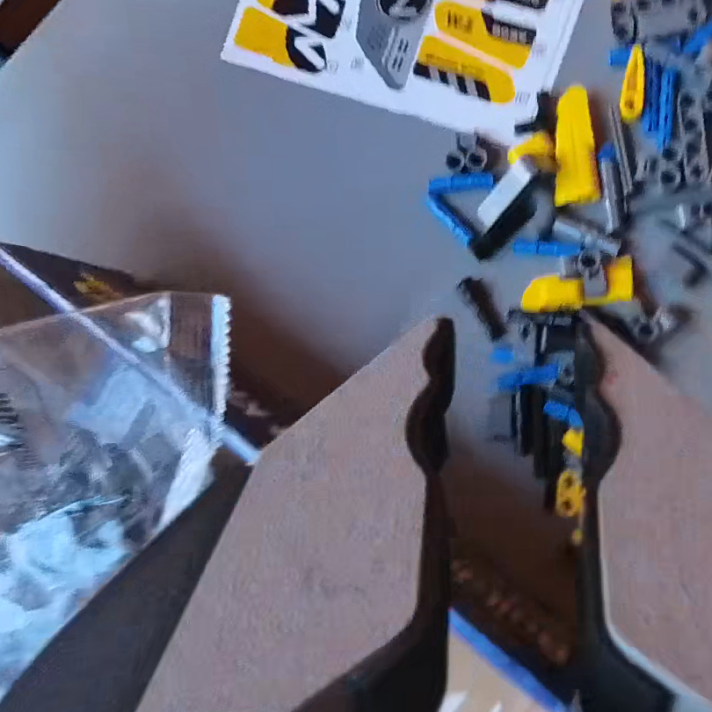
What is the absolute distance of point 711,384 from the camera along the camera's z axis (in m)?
0.21

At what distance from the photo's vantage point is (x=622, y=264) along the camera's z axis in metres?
0.23

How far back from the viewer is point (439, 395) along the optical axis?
11.0cm

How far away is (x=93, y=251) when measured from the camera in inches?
12.52

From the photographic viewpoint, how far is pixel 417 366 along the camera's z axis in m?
0.12

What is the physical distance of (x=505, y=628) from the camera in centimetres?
18.9

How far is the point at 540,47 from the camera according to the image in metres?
0.25

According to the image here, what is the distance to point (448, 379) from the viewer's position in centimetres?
12.5

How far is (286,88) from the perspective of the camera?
0.29 metres
